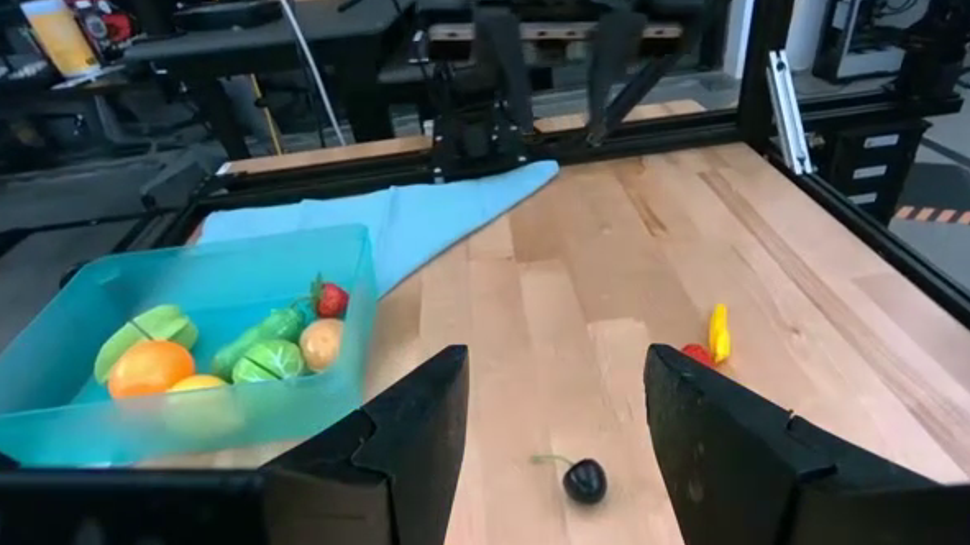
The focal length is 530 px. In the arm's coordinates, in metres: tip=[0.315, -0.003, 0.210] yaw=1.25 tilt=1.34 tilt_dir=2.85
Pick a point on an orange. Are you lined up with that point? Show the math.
Orange: pixel (155, 363)
Spot straight below the gripper: below the image
Offset right in the image ≈ -0.287 m
Offset up in the image ≈ 0.201 m
Image right, in the arm's axes = (cos(yaw), sin(yaw)) = (cos(1.25), sin(1.25)) = (0.315, 0.949)
Image up, in the arm's axes = (-sin(yaw), cos(yaw)) = (-0.949, 0.315)
Move = offset right * image right + offset up * image up = -0.287 * (0.315, 0.949) + 0.201 * (-0.949, 0.315) = (-0.281, -0.209) m
New position = tip + move = (0.315, -0.003) + (-0.281, -0.209) = (0.034, -0.212) m
Distance to move = sqrt((-0.281)^2 + (-0.209)^2) = 0.350 m
Lined up (within 0.02 m)? 0.350 >= 0.02, so no
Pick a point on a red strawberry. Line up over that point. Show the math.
Red strawberry: pixel (330, 297)
Spot straight below the gripper: below the image
Offset right in the image ≈ -0.185 m
Offset up in the image ≈ 0.286 m
Image right, in the arm's axes = (cos(yaw), sin(yaw)) = (cos(1.25), sin(1.25)) = (0.315, 0.949)
Image up, in the arm's axes = (-sin(yaw), cos(yaw)) = (-0.949, 0.315)
Move = offset right * image right + offset up * image up = -0.185 * (0.315, 0.949) + 0.286 * (-0.949, 0.315) = (-0.330, -0.085) m
New position = tip + move = (0.315, -0.003) + (-0.330, -0.085) = (-0.015, -0.088) m
Distance to move = sqrt((-0.330)^2 + (-0.085)^2) = 0.341 m
Lined up before the move (within 0.02 m)? 0.341 >= 0.02, so no
